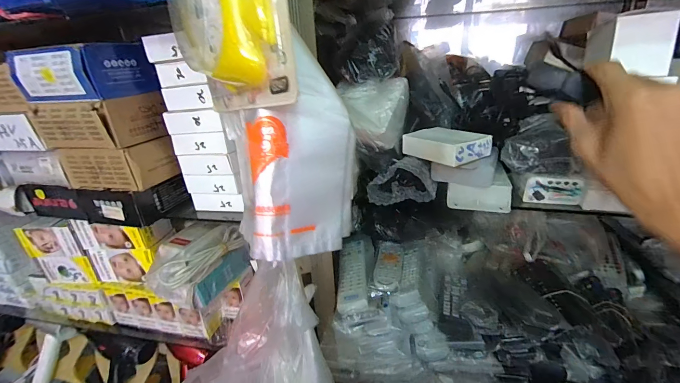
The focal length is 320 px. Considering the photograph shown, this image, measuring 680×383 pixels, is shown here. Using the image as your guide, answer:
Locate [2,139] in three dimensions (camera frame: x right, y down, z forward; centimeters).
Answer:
(-49.0, -7.6, 46.5)

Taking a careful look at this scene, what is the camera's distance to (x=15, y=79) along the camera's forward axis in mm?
406

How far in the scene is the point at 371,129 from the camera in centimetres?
45.0

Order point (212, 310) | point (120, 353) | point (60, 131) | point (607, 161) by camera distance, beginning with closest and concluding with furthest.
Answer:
point (607, 161)
point (60, 131)
point (212, 310)
point (120, 353)

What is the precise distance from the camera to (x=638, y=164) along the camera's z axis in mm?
264

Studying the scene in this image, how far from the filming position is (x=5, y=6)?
0.33 m

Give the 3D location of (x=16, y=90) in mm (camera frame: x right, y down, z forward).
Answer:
(-421, -131, 417)

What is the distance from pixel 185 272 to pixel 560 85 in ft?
1.92

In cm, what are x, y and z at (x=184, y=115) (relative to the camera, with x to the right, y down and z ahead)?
(-21.4, -10.5, 44.1)

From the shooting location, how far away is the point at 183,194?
54.2 centimetres

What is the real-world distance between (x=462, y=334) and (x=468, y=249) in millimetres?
213

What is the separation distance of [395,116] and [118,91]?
366mm

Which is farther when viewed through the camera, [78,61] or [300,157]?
[78,61]

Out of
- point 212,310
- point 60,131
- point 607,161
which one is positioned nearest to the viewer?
point 607,161

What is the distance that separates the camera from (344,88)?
498mm

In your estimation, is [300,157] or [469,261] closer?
[300,157]

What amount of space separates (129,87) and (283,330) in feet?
1.20

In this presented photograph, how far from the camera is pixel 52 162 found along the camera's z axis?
470 millimetres

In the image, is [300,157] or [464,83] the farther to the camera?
[464,83]

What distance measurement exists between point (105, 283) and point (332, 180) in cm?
62.8

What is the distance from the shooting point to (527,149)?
445 mm

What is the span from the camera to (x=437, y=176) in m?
0.46

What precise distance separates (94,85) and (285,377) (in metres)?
0.39
